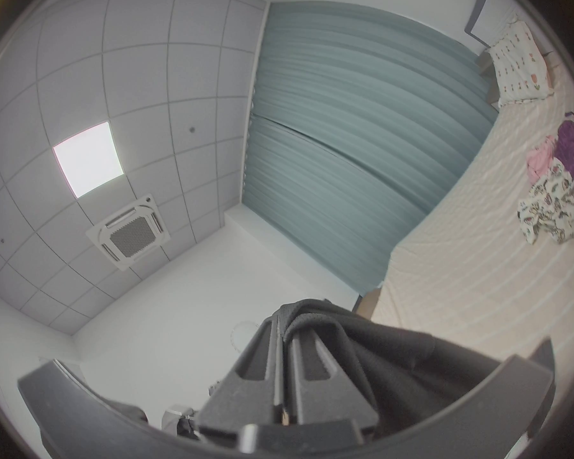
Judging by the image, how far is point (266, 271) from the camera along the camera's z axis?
2889 millimetres

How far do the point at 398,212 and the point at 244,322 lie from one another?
254.3cm

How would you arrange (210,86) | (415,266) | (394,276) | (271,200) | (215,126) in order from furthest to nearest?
(271,200), (215,126), (210,86), (394,276), (415,266)

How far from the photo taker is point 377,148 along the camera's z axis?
1454 millimetres

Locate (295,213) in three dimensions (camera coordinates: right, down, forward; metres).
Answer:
(0.143, -0.260, 2.617)

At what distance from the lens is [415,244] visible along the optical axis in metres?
1.14

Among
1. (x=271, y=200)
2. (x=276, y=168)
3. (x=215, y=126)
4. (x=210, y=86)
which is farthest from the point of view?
(x=271, y=200)

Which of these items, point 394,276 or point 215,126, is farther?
point 215,126

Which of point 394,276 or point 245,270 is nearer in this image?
point 394,276

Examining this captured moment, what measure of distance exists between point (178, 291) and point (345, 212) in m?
2.81

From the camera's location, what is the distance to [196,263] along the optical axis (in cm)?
268.0

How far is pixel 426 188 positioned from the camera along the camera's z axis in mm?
1327

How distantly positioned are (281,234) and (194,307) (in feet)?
6.40

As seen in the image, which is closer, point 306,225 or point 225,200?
point 306,225

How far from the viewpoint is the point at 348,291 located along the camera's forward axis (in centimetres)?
259.7

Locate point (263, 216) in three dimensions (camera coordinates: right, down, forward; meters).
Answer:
(-0.438, -0.253, 3.134)

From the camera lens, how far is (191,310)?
2.17 m

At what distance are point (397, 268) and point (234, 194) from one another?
286.8 cm

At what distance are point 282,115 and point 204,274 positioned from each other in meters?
2.71

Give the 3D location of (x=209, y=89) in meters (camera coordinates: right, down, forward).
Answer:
(-0.867, -1.615, 1.430)

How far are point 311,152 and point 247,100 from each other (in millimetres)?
1219

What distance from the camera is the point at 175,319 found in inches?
78.71

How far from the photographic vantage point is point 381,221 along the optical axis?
181.3 cm
